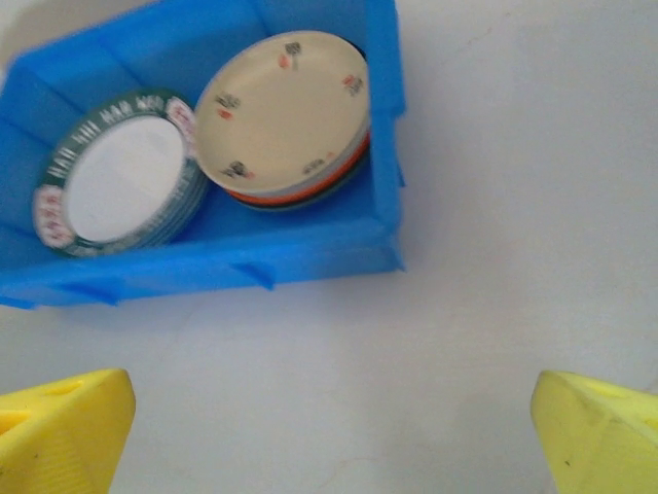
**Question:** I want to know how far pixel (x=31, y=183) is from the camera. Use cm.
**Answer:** 37.7 centimetres

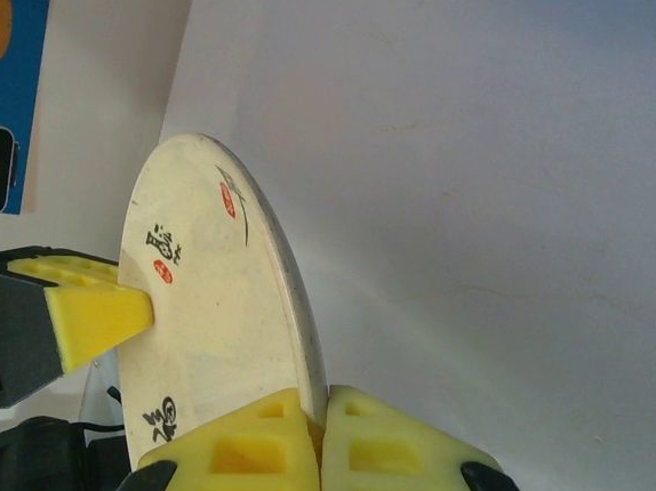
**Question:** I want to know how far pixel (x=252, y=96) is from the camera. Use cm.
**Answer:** 36.7 centimetres

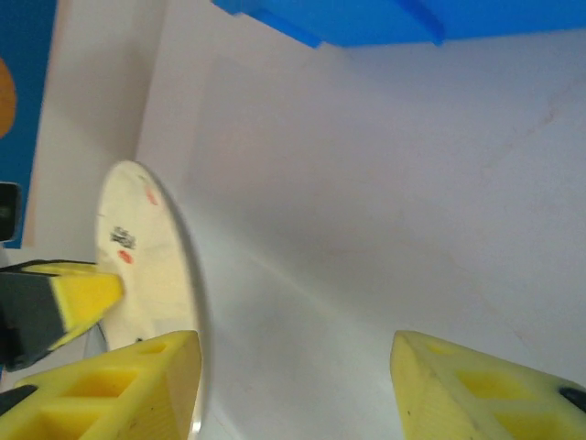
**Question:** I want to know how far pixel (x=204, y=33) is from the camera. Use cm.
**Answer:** 43.0 centimetres

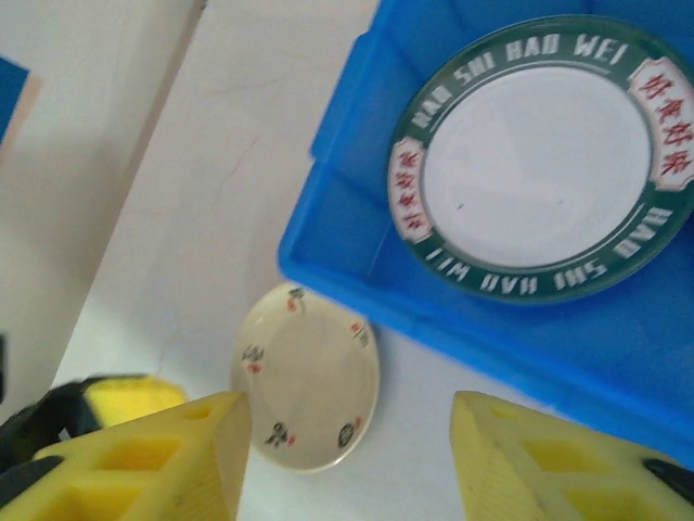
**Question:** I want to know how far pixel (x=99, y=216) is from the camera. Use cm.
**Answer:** 61.3 centimetres

